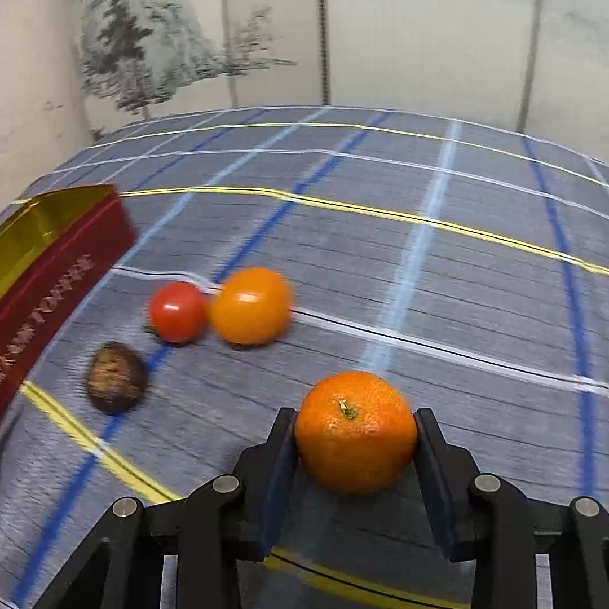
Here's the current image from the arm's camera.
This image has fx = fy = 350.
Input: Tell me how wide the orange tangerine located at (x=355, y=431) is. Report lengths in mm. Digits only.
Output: 36
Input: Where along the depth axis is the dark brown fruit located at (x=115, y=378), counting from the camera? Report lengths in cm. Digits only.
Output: 12.6
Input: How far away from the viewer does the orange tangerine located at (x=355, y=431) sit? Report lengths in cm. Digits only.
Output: 9.4
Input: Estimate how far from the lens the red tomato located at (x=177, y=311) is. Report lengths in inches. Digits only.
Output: 5.7
